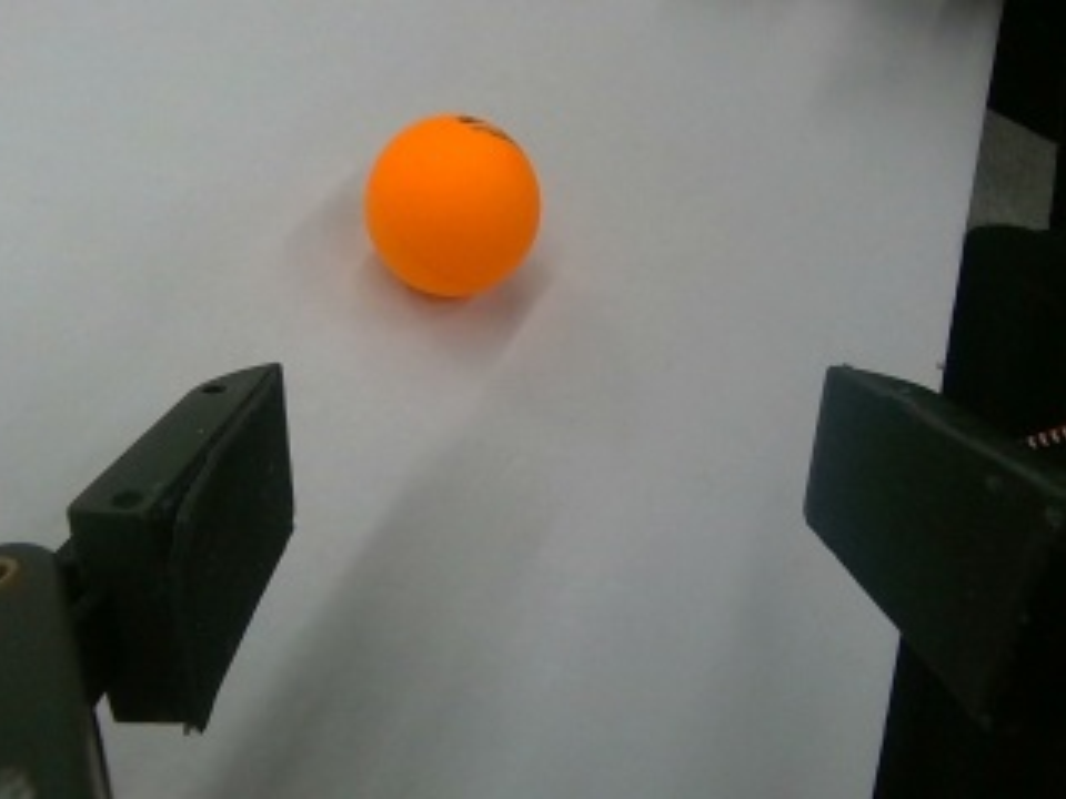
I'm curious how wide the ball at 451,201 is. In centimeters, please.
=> about 3.9 centimeters
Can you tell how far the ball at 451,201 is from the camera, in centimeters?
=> about 15.0 centimeters
